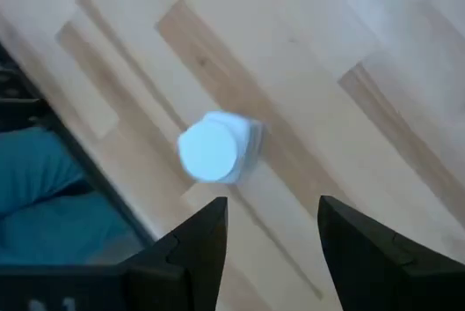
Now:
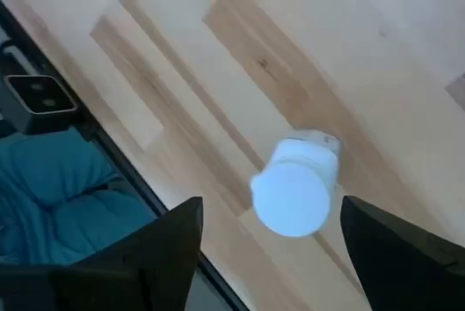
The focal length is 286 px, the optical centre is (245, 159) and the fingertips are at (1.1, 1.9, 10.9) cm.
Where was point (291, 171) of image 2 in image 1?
[209, 128]
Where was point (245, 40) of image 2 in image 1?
[188, 44]
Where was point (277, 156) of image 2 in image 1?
[202, 122]
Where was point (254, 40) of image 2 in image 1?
[195, 44]
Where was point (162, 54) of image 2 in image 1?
[119, 54]
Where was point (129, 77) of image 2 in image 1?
[89, 74]
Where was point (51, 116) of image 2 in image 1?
[12, 102]
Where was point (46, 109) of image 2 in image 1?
[7, 96]
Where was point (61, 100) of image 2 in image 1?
[23, 92]
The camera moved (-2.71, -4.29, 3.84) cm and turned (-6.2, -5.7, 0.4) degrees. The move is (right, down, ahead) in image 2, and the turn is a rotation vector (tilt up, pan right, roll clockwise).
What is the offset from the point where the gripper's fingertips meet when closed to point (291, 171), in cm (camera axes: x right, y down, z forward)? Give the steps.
Same point in image 1: (209, 128)
Lens distortion: small
Without the rotation = (209, 128) rotated by (6.2, 5.7, -0.4) degrees = (237, 97)
Disparity in y = 97 - 171 = -74 px
Pixels from centre = 97 - 159 = -62 px
Depth = (focal length * move down - pixels from centre * move ahead) / disparity = (286 * (-4.29) - (-62) * 3.84) / (-74) = (-1226.94 - (-238.08)) / (-74) = -988.86 / (-74) = 13.4 cm
Right of the camera = (x - centre x) * depth / focal length = (291 - 245) * 13.4 / 286 = 2.2 cm
Down from the camera = (y - centre y) * depth / focal length = (171 - 159) * 13.4 / 286 = 0.6 cm
From the fingertips = (right, down, depth) - fingertips = (2.2, 0.6, 13.4) - (1.1, 1.9, 10.9) = (1.1, -1.3, 2.5) cm
Between the fingers? no
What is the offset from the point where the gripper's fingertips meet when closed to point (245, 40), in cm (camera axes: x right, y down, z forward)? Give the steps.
Same point in image 1: (188, 44)
Lens distortion: small
Without the rotation = (188, 44) rotated by (6.2, 5.7, -0.4) degrees = (214, 9)
Disparity in x = 214 - 245 = -31 px
Pixels from centre = 214 - 245 = -31 px
Depth = (focal length * move right - pixels from centre * move ahead) / disparity = (286 * (-2.71) - (-31) * 3.84) / (-31) = (-775.06 - (-119.04)) / (-31) = -656.02 / (-31) = 21.2 cm
Right of the camera = (x - centre x) * depth / focal length = (245 - 245) * 21.2 / 286 = 0.0 cm
Down from the camera = (y - centre y) * depth / focal length = (40 - 159) * 21.2 / 286 = -8.8 cm
From the fingertips = (right, down, depth) - fingertips = (0.0, -8.8, 21.2) - (1.1, 1.9, 10.9) = (-1.1, -10.7, 10.3) cm
Between the fingers? no
